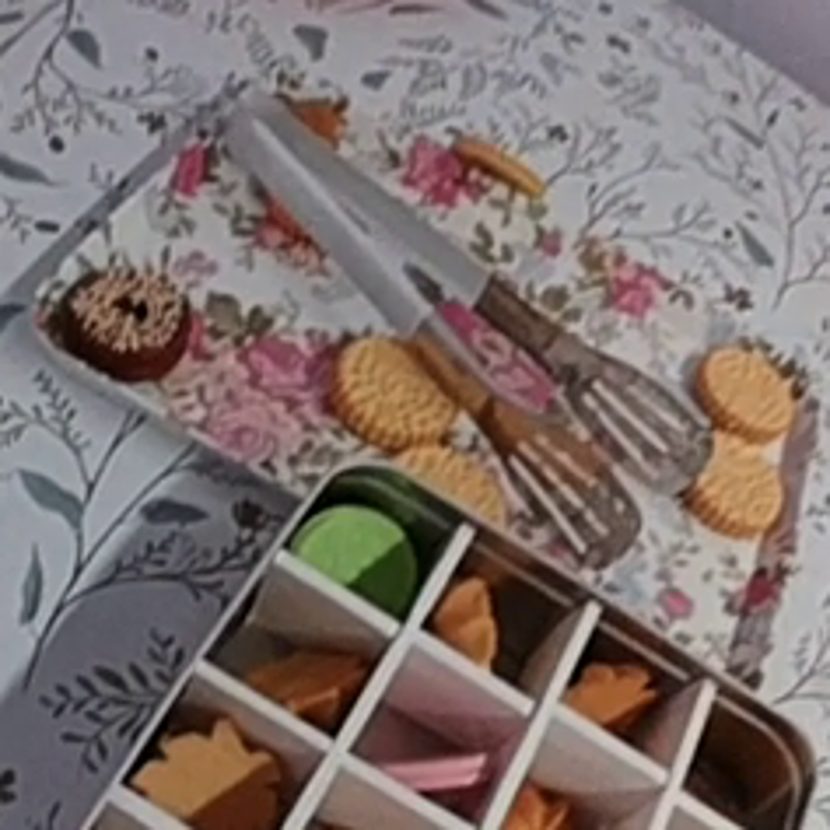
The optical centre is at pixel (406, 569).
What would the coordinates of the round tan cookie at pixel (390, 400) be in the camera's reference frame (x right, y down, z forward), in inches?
(-0.2, -2.4, 16.9)
